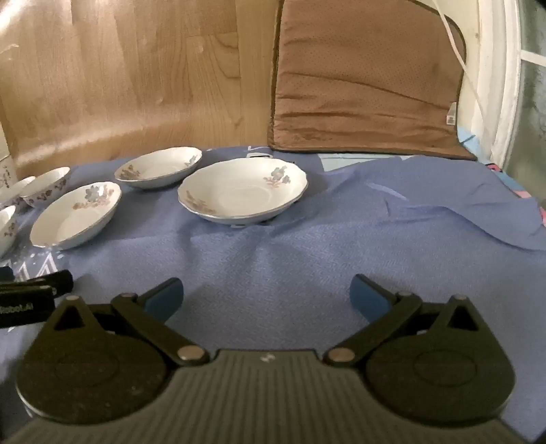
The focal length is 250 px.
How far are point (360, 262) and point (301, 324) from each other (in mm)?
66

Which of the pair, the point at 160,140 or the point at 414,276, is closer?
the point at 414,276

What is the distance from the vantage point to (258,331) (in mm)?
140

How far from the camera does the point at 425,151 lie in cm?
34.1

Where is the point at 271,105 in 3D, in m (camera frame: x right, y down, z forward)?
(0.010, -0.196, 0.412)

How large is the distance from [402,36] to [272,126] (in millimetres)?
297

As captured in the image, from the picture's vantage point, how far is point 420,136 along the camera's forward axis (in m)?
0.394

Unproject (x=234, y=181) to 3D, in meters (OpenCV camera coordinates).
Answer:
(-0.034, -0.041, 0.281)

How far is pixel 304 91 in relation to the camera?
1.273 ft

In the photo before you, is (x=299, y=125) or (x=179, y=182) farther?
(x=299, y=125)

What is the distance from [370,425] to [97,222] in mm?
241

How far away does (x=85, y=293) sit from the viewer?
0.163 meters

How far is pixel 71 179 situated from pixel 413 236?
0.500 m

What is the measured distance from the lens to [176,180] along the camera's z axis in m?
0.288

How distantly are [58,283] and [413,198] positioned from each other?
1.074ft

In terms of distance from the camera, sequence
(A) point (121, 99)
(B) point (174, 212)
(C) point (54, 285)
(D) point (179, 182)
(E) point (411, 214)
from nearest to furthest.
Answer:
(C) point (54, 285), (E) point (411, 214), (B) point (174, 212), (D) point (179, 182), (A) point (121, 99)

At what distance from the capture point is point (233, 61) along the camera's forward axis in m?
0.372

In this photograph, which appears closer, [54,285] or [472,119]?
[54,285]

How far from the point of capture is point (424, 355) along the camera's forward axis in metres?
0.048

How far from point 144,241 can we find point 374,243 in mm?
193

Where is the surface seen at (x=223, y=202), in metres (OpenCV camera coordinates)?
(-0.042, -0.017, 0.254)

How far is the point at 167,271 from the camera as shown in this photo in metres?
0.180

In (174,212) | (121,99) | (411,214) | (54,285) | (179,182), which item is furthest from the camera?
(121,99)
